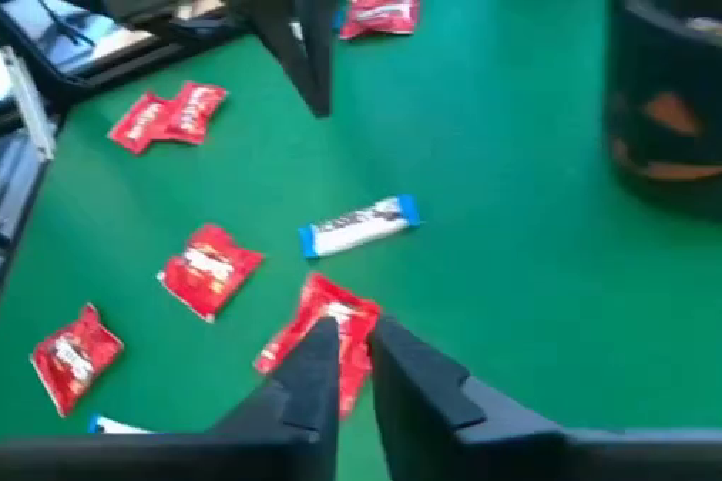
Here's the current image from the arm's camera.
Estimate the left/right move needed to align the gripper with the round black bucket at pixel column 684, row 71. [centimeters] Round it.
Maybe 16cm right.
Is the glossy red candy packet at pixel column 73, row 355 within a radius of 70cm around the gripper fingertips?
yes
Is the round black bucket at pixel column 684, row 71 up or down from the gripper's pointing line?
Go up.
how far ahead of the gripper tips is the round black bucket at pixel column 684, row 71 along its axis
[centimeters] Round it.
It's 13cm.
